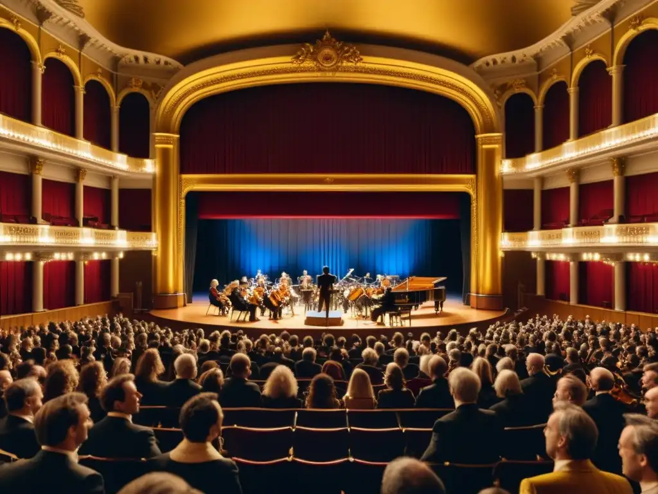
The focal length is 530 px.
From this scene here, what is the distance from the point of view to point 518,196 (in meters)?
21.1

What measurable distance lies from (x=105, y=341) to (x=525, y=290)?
16350 mm

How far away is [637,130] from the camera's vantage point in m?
14.8

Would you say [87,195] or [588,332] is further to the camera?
[87,195]

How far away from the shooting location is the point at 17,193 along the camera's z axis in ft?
54.2

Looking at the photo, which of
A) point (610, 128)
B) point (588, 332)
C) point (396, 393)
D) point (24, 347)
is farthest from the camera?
point (610, 128)

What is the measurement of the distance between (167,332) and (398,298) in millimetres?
6433

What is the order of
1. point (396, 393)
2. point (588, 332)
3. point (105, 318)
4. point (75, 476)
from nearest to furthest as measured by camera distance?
point (75, 476) < point (396, 393) < point (588, 332) < point (105, 318)

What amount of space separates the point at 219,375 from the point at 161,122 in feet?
55.7

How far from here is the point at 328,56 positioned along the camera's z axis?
19.8 m

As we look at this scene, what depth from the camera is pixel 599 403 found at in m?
4.74

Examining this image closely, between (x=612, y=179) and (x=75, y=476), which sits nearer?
(x=75, y=476)

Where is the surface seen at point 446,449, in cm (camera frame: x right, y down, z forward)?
(88, 152, 401)

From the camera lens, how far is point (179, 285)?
2084 cm

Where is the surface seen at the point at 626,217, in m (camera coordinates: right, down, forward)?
(9.29, -0.93, 16.69)

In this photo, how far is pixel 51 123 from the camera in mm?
17719

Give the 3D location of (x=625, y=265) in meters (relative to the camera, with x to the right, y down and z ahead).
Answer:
(9.39, 0.60, 16.94)

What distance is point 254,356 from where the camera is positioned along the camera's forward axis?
8.44 meters

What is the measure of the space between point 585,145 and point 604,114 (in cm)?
170

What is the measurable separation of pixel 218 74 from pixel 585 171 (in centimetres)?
1397

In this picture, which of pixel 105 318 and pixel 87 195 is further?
pixel 87 195

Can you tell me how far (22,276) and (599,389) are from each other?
669 inches

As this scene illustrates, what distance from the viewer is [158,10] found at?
54.6 ft
